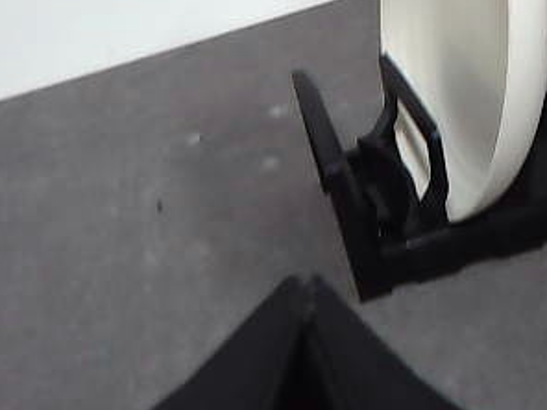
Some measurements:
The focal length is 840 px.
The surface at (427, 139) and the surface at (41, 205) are 12.0 inches apart.
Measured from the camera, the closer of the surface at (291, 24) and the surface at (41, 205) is the surface at (41, 205).
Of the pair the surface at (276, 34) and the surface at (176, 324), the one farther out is the surface at (276, 34).
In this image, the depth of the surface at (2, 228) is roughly 22.7 inches.
